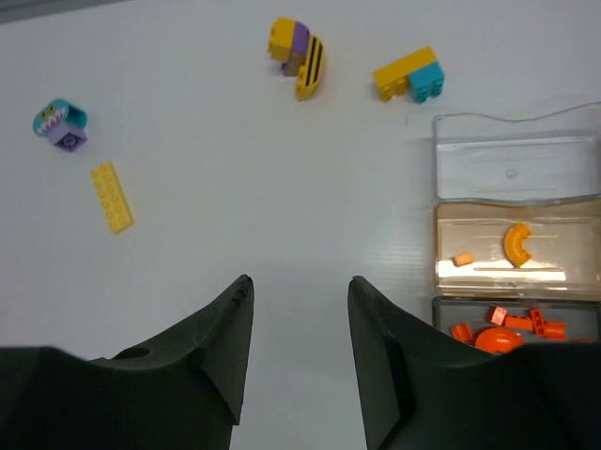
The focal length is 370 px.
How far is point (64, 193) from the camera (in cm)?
50.9
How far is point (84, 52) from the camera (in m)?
0.54
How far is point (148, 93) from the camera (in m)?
0.50
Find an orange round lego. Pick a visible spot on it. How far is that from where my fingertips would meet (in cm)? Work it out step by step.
Where the fingertips would meet: pixel (300, 285), depth ≈ 14.9 cm
Orange round lego: pixel (500, 339), depth ≈ 33.1 cm
Ahead = object depth − fingertip depth = 33.1 − 14.9 = 18.2 cm
Right of the fingertips ≈ 17.8 cm
Down from the fingertips ≈ 7.8 cm
Total distance = √(ahead² + right² + down²) = √(18.2² + 17.8² + 7.8²) = 26.6 cm
